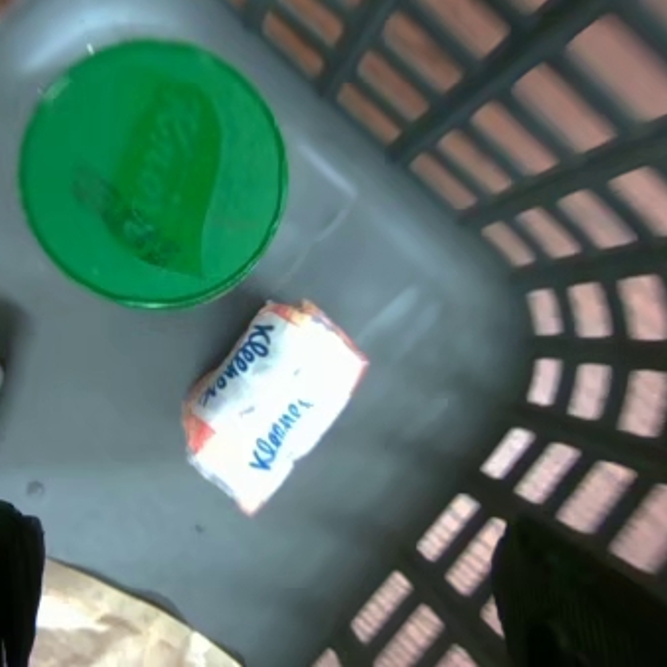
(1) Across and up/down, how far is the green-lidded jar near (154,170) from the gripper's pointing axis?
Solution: left by 25 millimeters / up by 35 millimeters
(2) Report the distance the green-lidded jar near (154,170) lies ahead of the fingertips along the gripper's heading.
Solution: 85 millimeters
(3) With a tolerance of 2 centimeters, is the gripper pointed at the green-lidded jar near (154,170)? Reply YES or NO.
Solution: NO
